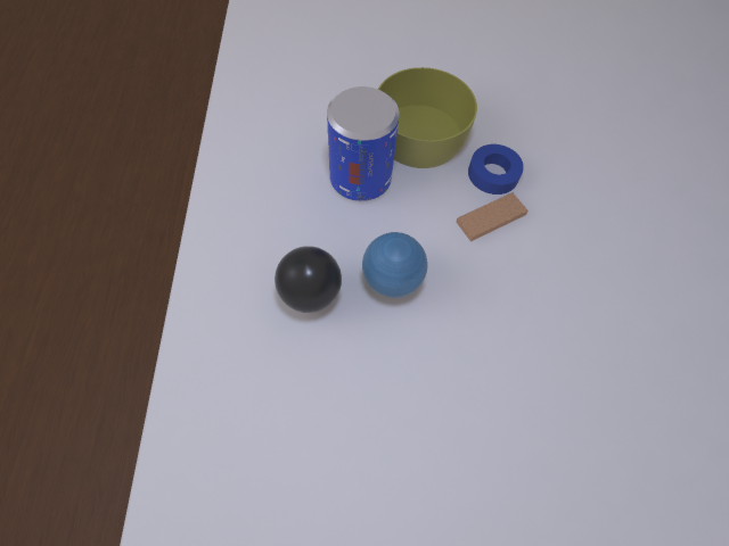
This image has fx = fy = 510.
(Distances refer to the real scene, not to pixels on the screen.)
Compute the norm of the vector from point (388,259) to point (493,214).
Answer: 16.5 cm.
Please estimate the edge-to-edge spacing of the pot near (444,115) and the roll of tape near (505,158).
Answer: 1.6 cm.
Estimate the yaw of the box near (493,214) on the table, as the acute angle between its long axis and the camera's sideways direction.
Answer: 29 degrees.
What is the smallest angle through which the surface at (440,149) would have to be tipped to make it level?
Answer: 87 degrees.
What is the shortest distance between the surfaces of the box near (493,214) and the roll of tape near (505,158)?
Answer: 0.7 cm.
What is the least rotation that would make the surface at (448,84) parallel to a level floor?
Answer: 87 degrees.
